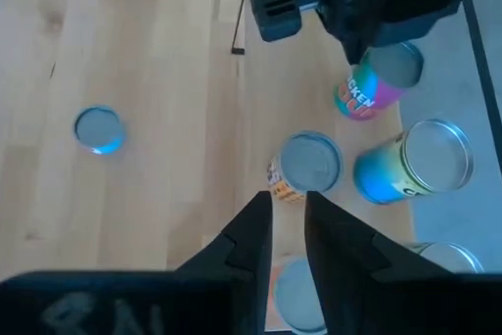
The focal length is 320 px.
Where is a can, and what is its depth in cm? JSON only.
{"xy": [421, 164], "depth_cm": 27.4}
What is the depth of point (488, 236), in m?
1.493
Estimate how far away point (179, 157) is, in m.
0.487
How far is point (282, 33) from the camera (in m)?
0.253
